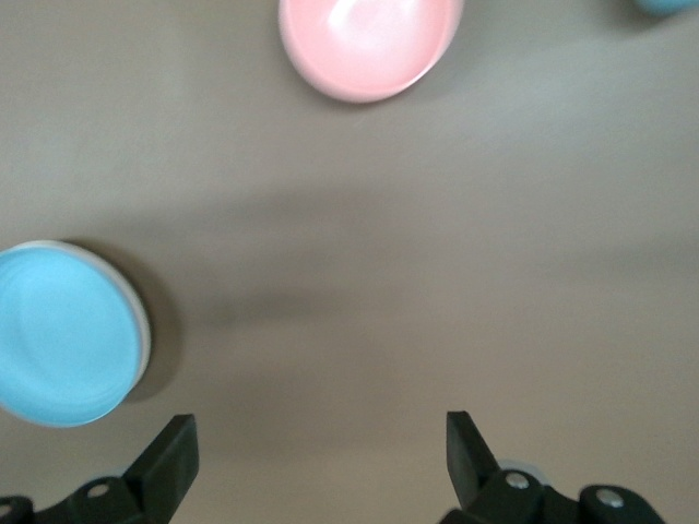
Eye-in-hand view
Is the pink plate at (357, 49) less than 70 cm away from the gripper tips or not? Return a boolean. true
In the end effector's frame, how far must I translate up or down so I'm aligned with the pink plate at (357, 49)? 22.4 cm up
